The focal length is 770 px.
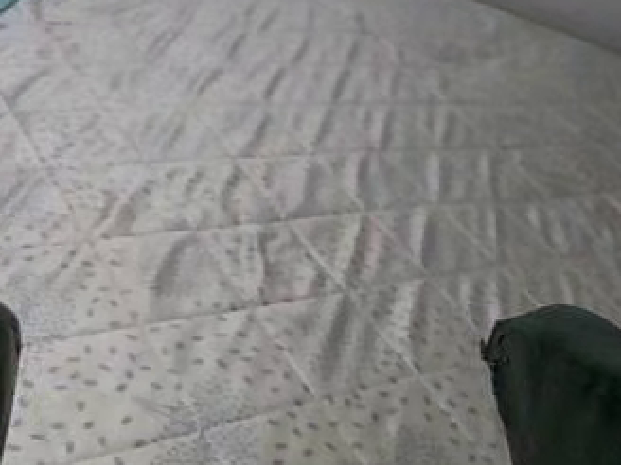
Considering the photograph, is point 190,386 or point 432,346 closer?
point 190,386

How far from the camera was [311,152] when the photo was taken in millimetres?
826

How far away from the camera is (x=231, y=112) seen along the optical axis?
0.833m

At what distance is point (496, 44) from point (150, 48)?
60.8 centimetres

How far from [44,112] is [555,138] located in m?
0.660

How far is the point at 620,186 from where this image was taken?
1.018 metres

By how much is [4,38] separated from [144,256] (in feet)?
1.150

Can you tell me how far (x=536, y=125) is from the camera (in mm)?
1075

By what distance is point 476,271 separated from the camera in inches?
29.94

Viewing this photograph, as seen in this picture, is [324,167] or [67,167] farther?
[324,167]

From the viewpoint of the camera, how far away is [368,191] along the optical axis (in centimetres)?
80.2

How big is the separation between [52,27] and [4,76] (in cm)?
12.8

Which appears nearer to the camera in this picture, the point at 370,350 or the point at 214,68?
the point at 370,350

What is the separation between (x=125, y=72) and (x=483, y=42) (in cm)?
63.6

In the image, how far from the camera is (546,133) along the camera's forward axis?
3.511 feet

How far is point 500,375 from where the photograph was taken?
106 millimetres

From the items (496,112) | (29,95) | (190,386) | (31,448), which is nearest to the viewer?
(31,448)

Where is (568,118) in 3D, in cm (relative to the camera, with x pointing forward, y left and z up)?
(113.4, -34.7, 15.2)

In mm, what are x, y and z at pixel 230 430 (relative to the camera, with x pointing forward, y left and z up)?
(509, 54, -134)

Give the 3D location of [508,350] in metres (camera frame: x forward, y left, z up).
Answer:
(0.105, -0.025, -0.016)

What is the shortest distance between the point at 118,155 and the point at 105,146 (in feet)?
0.056

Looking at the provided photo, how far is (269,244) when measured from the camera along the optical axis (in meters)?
0.680

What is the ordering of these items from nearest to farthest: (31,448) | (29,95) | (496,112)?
(31,448) < (29,95) < (496,112)
